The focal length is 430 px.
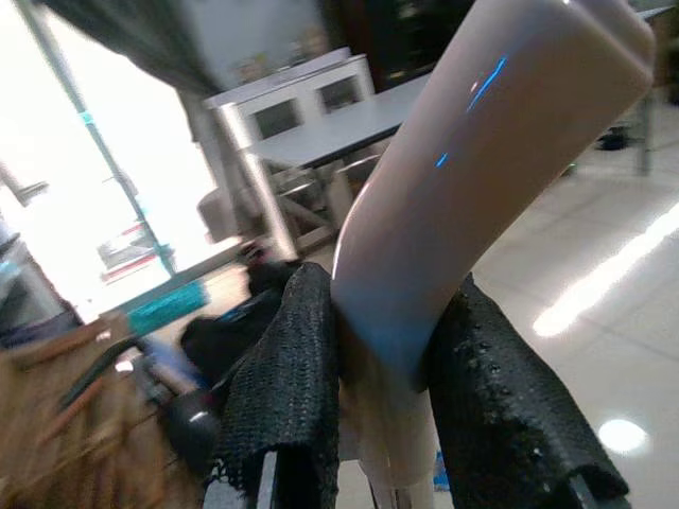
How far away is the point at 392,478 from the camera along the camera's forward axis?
0.349ft

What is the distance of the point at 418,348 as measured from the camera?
3.01 inches

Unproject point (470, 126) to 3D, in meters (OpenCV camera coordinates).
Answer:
(0.018, -0.018, 0.061)

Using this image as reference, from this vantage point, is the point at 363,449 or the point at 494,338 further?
the point at 363,449

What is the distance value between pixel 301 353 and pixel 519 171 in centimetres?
4.1

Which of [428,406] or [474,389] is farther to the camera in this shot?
[428,406]

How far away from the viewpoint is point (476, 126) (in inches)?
2.37

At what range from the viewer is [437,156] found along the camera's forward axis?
0.207 feet

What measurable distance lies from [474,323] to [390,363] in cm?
1.8

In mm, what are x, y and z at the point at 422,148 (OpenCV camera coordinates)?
(12, -15, 65)

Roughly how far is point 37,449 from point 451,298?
1.048 m

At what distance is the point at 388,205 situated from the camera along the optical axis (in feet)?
0.225

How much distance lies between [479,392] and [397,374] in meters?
0.022

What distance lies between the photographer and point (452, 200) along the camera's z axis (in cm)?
6.4

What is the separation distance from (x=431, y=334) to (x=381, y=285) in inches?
0.51

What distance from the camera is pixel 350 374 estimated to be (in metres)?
0.085

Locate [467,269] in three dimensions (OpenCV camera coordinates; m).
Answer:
(0.021, 0.003, 0.069)

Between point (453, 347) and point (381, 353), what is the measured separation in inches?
0.57

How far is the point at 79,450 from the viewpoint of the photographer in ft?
2.688

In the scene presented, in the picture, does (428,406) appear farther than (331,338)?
Yes

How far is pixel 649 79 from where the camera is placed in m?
0.059
